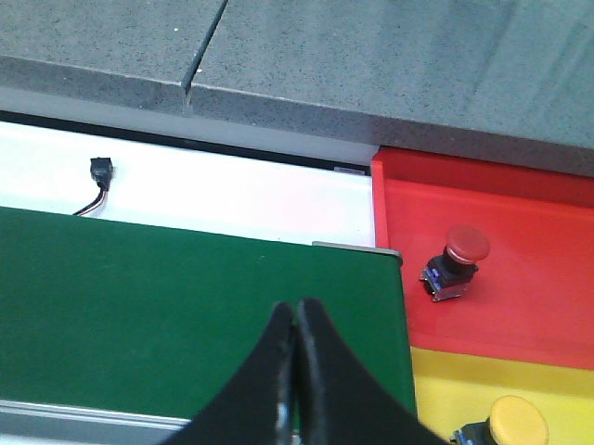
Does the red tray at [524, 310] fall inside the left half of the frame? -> no
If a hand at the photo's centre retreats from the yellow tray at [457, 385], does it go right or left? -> left
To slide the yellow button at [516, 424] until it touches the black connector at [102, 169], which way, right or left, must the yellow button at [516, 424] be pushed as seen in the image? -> left
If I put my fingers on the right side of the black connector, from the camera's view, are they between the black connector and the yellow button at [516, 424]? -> yes
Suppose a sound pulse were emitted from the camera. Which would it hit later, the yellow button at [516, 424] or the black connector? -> the black connector
